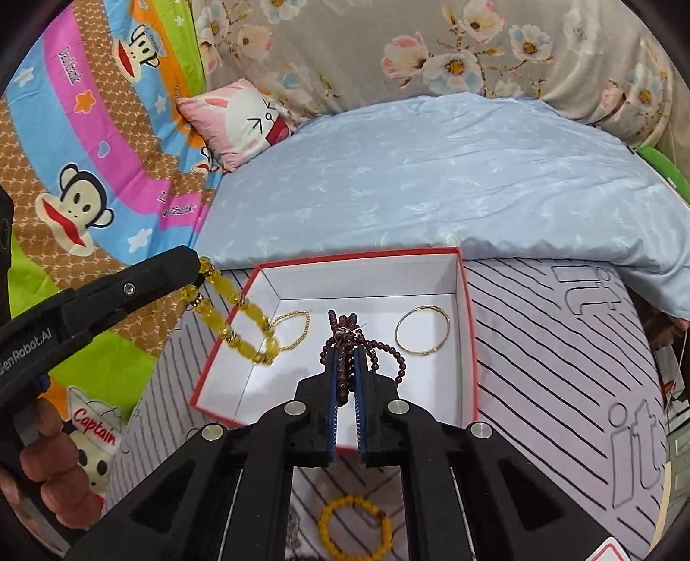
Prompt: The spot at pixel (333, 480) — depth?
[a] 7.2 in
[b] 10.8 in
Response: a

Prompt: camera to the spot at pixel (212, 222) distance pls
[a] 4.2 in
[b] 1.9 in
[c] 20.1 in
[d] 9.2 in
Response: c

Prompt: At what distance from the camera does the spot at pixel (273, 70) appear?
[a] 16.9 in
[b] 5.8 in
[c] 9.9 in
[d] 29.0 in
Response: d

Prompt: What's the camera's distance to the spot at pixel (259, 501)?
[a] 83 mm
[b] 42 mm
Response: b

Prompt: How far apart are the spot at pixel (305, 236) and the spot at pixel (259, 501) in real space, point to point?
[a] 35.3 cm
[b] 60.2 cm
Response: a

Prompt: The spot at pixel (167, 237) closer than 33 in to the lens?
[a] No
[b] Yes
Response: b

